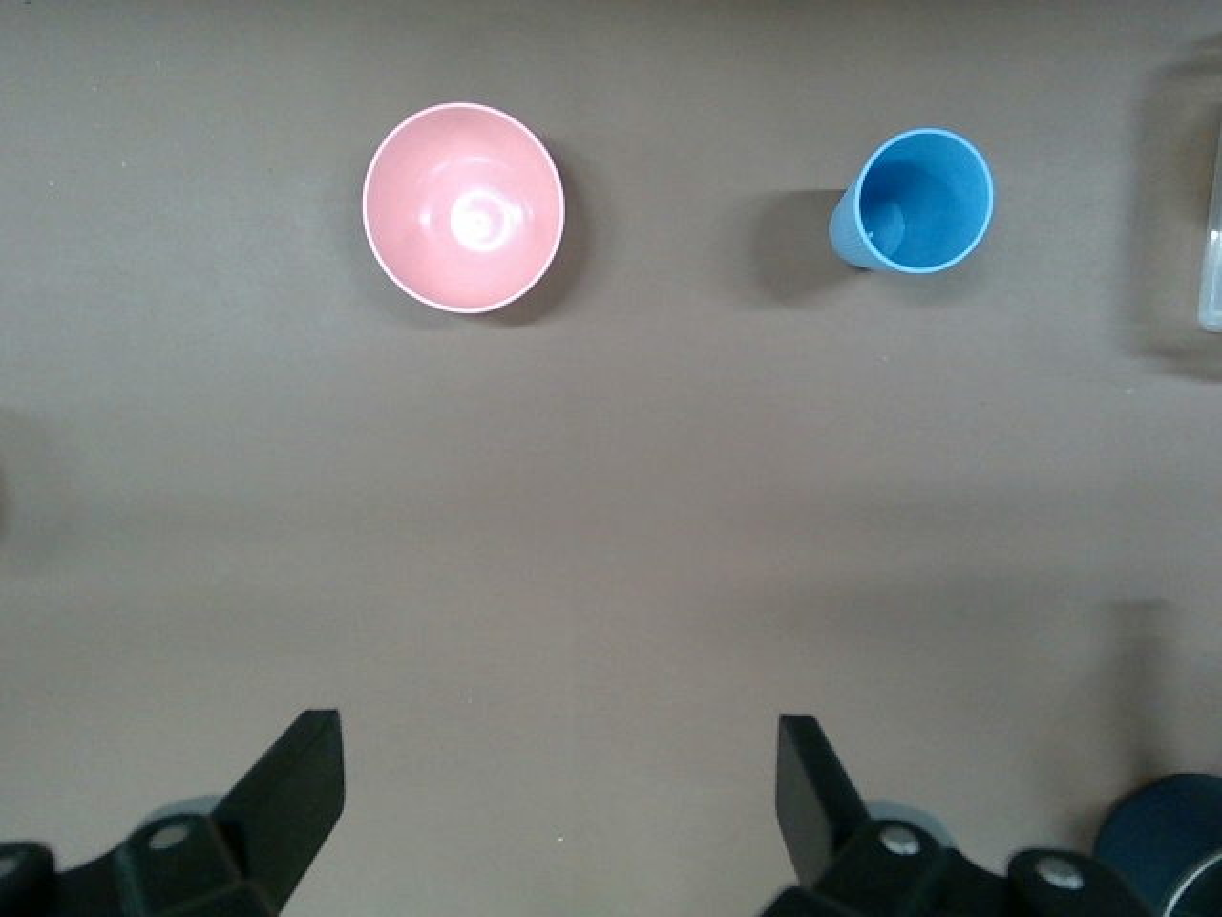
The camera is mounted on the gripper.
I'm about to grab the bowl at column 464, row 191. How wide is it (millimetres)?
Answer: 136 mm
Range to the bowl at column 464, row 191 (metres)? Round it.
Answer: 0.53 m
